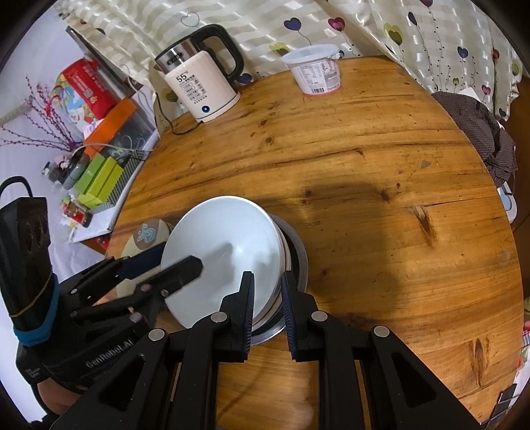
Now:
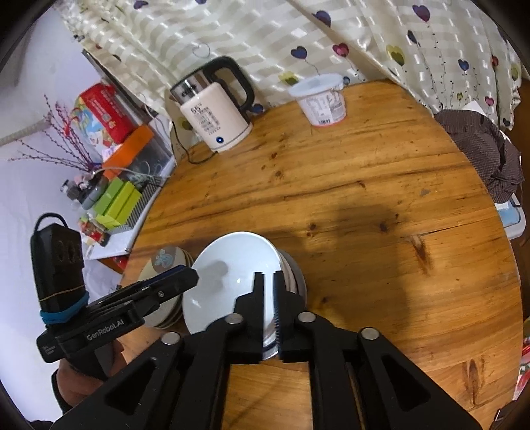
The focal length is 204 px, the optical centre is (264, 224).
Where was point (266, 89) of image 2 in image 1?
[256, 59]
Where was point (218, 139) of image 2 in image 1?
[203, 108]
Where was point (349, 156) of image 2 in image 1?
[344, 124]
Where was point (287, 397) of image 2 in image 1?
[287, 381]
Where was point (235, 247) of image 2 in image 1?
[225, 214]
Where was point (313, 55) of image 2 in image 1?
[307, 27]
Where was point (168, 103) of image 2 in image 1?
[152, 73]
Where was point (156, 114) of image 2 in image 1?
[140, 86]
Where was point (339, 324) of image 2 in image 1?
[341, 299]
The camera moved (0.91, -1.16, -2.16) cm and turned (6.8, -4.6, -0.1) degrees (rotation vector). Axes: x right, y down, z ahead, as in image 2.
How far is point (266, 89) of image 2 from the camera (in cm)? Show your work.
Match in image 1: (256, 59)
Lens distortion: too large to triangulate
Depth ≈ 51.4 cm
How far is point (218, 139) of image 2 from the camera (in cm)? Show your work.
Match in image 1: (203, 108)
Lens distortion: too large to triangulate
Depth ≈ 51.1 cm
